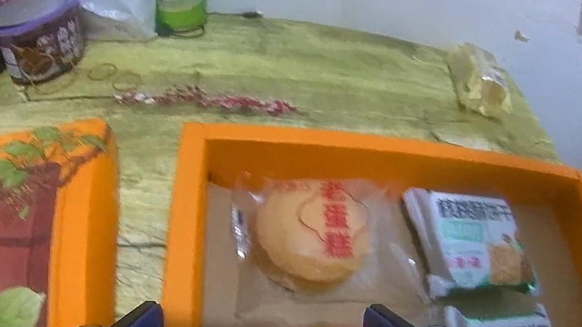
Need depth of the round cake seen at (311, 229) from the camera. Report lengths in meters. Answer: 0.217 m.
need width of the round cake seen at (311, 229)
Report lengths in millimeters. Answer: 68 mm.
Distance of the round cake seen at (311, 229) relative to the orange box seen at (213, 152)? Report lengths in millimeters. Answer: 86 mm.
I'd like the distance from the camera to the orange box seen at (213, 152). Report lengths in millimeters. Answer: 249 mm.
